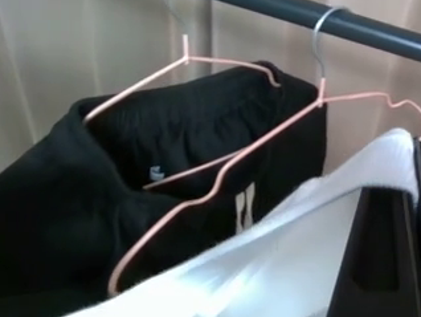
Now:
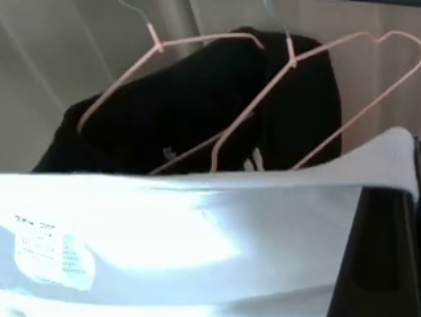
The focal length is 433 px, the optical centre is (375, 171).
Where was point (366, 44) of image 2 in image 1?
[370, 110]
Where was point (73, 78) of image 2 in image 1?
[57, 81]
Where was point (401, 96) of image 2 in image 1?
hidden
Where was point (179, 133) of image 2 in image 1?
[172, 152]
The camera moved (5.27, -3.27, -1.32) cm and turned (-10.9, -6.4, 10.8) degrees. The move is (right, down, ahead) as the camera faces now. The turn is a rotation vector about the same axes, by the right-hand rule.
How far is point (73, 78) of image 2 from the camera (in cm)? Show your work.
Match in image 1: (57, 81)
Lens distortion: too large to triangulate
Depth by eye: about 82.1 cm
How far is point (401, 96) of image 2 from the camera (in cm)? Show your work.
Match in image 1: hidden, so can't triangulate
Depth by eye: about 74.6 cm
